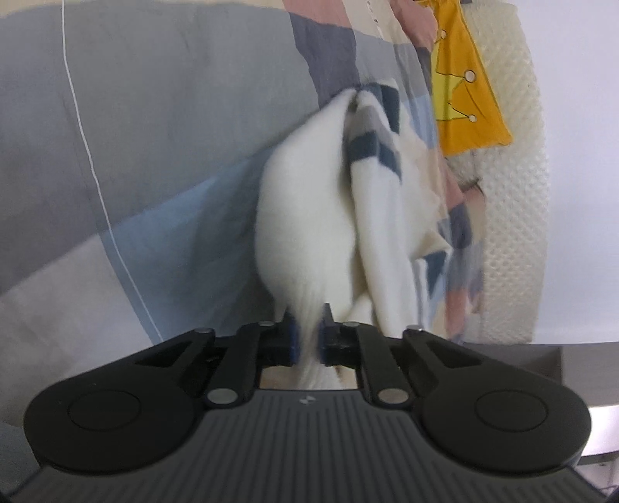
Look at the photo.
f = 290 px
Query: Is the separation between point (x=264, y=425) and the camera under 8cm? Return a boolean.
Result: True
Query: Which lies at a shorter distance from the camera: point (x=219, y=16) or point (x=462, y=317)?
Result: Point (x=219, y=16).
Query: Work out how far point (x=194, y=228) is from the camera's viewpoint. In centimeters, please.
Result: About 19.7cm.
